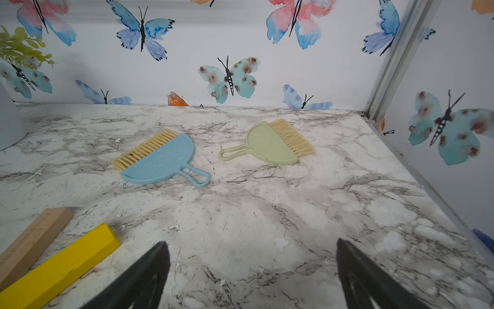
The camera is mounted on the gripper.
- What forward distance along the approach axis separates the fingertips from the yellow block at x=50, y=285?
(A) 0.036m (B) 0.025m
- B
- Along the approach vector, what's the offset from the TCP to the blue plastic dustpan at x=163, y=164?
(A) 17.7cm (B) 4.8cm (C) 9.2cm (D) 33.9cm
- A
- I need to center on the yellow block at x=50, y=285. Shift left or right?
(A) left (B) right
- A
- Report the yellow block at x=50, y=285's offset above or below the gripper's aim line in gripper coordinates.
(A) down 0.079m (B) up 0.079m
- A
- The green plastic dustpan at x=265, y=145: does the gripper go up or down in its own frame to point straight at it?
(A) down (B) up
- A
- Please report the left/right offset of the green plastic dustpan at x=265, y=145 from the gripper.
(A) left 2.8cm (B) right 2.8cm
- B
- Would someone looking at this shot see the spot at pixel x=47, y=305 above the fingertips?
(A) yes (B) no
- B
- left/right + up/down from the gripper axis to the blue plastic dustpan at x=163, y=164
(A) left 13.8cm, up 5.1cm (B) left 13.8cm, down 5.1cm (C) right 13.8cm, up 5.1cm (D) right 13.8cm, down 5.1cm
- B
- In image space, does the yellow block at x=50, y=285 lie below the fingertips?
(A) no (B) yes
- B
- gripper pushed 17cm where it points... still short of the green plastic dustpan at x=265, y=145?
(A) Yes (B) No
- A
